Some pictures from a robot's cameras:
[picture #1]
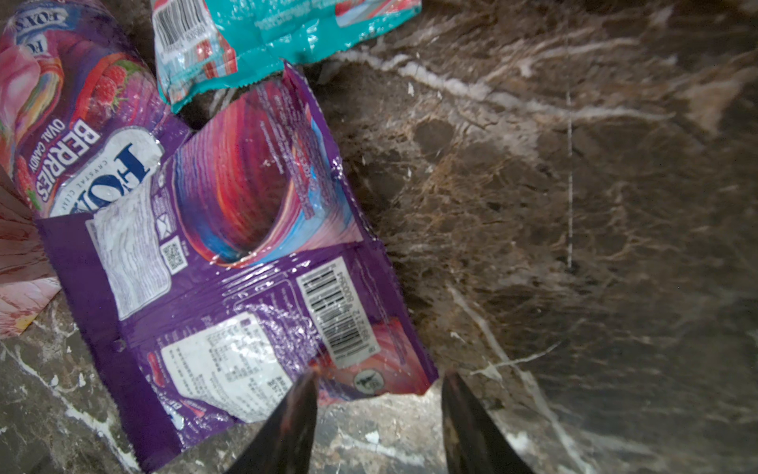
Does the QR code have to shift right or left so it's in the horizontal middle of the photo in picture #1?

right

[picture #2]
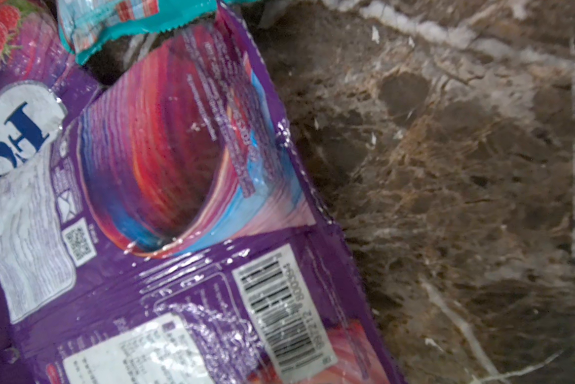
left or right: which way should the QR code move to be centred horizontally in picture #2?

right

